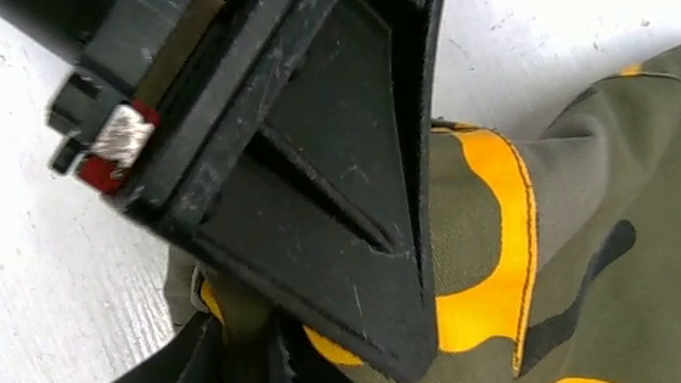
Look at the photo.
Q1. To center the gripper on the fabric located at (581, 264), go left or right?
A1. right

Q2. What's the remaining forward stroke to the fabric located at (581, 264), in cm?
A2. 2.8 cm

